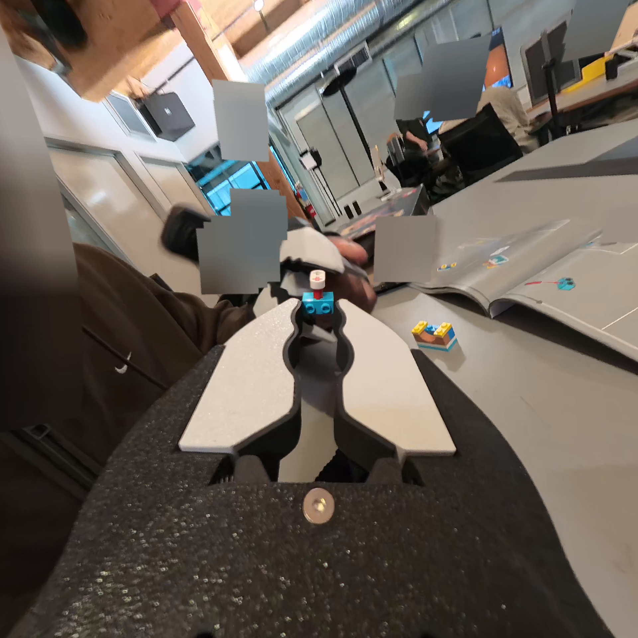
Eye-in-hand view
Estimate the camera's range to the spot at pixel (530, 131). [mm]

1710 millimeters

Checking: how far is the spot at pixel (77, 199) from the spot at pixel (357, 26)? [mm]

4399 millimeters

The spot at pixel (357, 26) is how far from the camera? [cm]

380.6 centimeters

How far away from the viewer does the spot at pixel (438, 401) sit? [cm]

7.6 centimeters

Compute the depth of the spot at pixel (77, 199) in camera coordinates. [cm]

204.5 centimeters

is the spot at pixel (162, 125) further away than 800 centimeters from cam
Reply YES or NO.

NO

